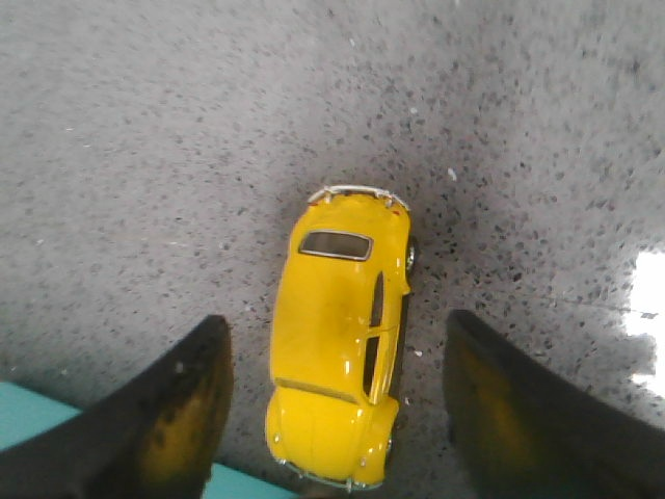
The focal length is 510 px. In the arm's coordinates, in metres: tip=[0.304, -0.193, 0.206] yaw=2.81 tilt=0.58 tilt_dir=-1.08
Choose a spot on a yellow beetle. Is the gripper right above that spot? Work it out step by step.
Yellow beetle: pixel (338, 322)
Spot straight below the gripper: (425, 322)
Error right in the picture ≈ -0.020 m
Error up in the picture ≈ 0.004 m
Picture right, in the arm's axes = (cos(yaw), sin(yaw)) = (cos(2.81), sin(2.81)) = (-0.946, 0.326)
Picture up, in the arm's axes = (-sin(yaw), cos(yaw)) = (-0.326, -0.946)
Move = error right × picture right + error up × picture up = -0.020 × (-0.946, 0.326) + 0.004 × (-0.326, -0.946) = (0.018, -0.010) m
Goal = tip + move = (0.304, -0.193) + (0.018, -0.010) = (0.322, -0.203) m
Length of the move = √(0.018² + (-0.010)²) = 0.021 m
Lined up (within 0.02 m)? 0.021 ≥ 0.02, so no
